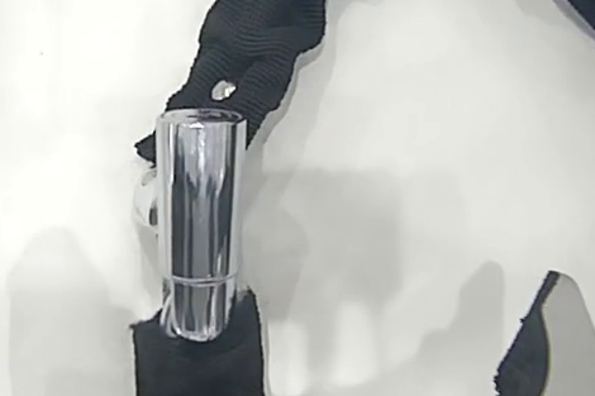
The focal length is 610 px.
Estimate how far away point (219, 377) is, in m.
0.138
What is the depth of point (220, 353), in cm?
13.7
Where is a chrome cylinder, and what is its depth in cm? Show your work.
Location: (201, 224)
Opposite edges: (197, 341), (201, 108)
Apparent size = √((201 − 197)² + (341 − 108)²) = 233 px
Real size ≈ 5.0 cm
Depth = focal length × real size ÷ apparent size = 610 × 5.0 ÷ 233 = 13.1 cm
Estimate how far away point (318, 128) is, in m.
0.164
